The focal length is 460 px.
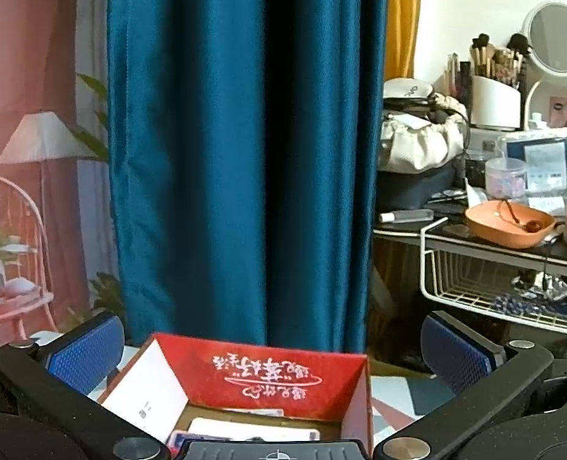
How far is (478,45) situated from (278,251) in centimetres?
67.8

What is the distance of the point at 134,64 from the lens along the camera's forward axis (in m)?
0.59

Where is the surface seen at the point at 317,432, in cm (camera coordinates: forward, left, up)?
(58.9, -4.8, -28.1)

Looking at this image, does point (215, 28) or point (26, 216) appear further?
point (26, 216)

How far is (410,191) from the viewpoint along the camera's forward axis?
0.85 m

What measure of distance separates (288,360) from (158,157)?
1.135 feet

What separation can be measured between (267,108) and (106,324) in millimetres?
580

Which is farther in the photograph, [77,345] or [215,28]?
[215,28]

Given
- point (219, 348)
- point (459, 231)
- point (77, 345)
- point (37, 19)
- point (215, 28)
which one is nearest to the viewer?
point (77, 345)

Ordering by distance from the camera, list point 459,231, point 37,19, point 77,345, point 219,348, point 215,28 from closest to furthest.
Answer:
1. point 77,345
2. point 215,28
3. point 219,348
4. point 459,231
5. point 37,19

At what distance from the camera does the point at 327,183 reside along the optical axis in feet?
2.25

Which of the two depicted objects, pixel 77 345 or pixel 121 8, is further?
pixel 121 8

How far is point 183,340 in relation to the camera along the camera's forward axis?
624 millimetres

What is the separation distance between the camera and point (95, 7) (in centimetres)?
103.7

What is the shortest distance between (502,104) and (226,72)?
0.68m

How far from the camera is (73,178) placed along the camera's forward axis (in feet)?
3.64

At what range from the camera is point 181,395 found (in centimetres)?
63.2

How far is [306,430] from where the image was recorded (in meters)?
0.60

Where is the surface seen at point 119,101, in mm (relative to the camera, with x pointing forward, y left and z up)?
(613, 236, 184)

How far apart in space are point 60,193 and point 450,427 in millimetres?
1195

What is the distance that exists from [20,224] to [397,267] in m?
0.99

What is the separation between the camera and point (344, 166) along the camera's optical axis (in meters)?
0.70

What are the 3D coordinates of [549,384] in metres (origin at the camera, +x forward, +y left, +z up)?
(0.075, -0.052, -0.031)
